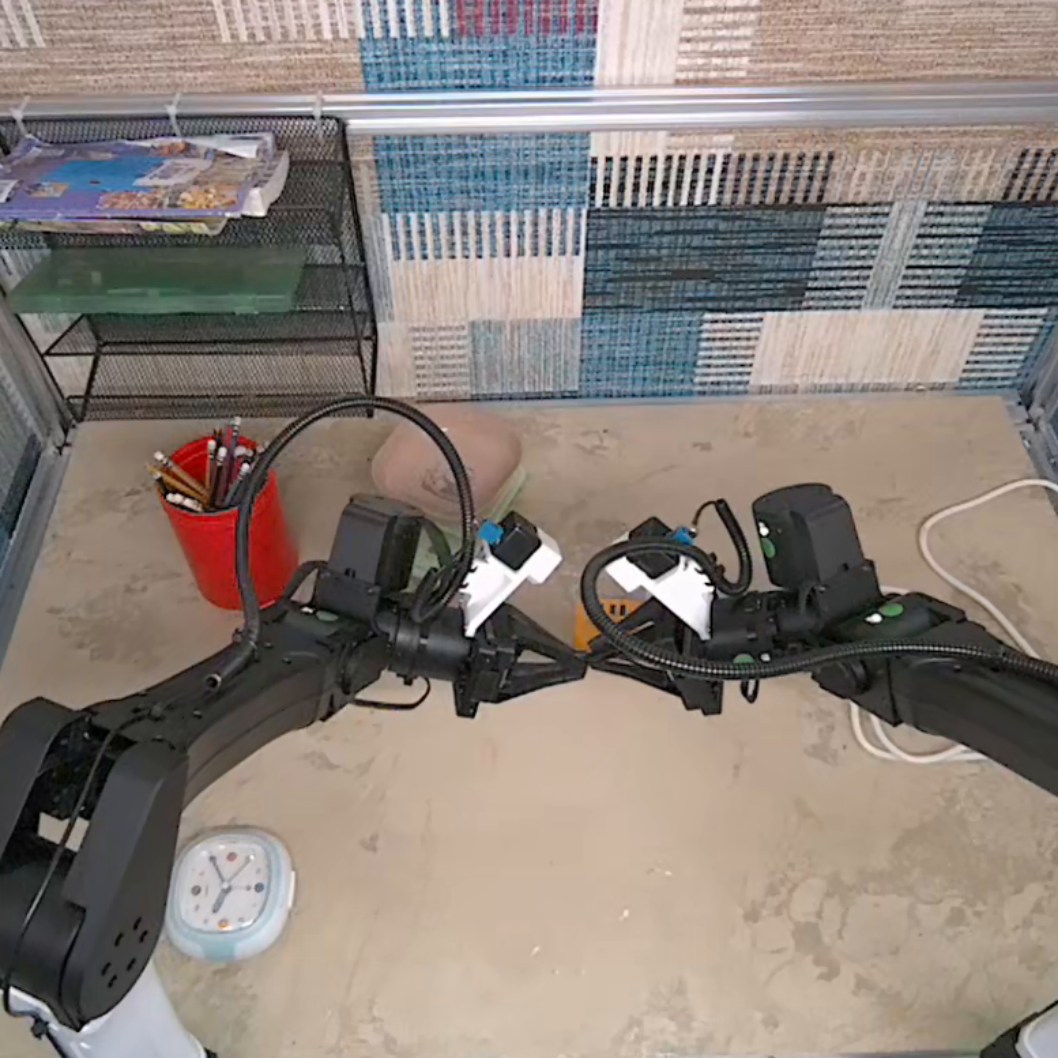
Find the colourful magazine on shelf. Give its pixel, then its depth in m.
(194, 184), 0.830 m
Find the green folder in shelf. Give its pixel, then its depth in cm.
(70, 279), 100.8 cm
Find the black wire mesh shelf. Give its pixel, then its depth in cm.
(271, 309), 95.1 cm
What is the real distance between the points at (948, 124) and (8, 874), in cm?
100.2
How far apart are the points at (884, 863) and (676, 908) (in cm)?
18.6
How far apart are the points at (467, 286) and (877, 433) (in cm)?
51.1
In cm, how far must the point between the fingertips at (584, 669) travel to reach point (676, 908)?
22.9
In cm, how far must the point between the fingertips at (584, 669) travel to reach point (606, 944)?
23.1
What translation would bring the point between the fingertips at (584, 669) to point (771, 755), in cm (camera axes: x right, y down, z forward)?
18.2, 10.1, 13.4
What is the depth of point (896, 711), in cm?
64.4
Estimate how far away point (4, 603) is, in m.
1.124
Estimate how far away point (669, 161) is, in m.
1.031
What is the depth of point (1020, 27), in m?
0.925
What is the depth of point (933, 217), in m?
1.089
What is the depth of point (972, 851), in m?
0.894
